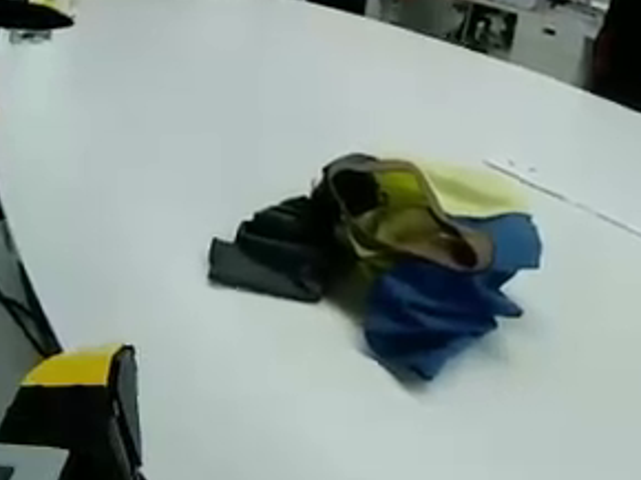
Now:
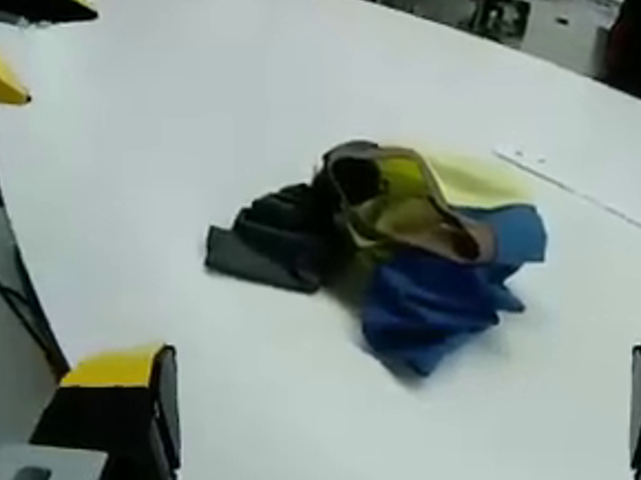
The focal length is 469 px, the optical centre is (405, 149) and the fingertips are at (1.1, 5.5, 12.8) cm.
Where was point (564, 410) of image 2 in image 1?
[565, 411]
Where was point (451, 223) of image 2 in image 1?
[449, 233]
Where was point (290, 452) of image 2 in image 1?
[297, 456]
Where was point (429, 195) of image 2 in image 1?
[428, 206]
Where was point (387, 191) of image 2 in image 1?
[386, 202]
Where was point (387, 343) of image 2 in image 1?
[390, 349]
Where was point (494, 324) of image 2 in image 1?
[492, 328]
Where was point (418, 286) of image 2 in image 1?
[420, 294]
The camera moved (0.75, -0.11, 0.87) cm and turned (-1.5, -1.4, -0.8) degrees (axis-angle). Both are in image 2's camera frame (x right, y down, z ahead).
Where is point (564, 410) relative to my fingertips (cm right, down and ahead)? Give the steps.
Match in image 1: (565, 411)
Lens distortion: too large to triangulate
Depth by eye ~ 29.7 cm
Right of the camera ~ 11.9 cm
Down from the camera ~ 19.5 cm
From the fingertips = (right, down, depth) - fingertips = (11.9, 19.5, 29.7) - (1.1, 5.5, 12.8) = (10.8, 14.0, 16.9) cm
Between the fingers? no
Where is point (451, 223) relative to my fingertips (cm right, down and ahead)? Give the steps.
Match in image 1: (449, 233)
Lens distortion: small
Corrected for the turn = (449, 233) rotated by (1.5, 1.4, 0.8) degrees = (459, 221)
Parallax in x = 459 - 451 = 8 px, too small to triangulate
Depth by eye ~ 35.3 cm
Right of the camera = (x - centre x) * depth / focal length = (451 - 405) * 35.3 / 469 = 3.5 cm
Down from the camera = (y - centre y) * depth / focal length = (223 - 149) * 35.3 / 469 = 5.6 cm
From the fingertips = (right, down, depth) - fingertips = (3.5, 5.6, 35.3) - (1.1, 5.5, 12.8) = (2.4, 0.1, 22.5) cm
Between the fingers? no
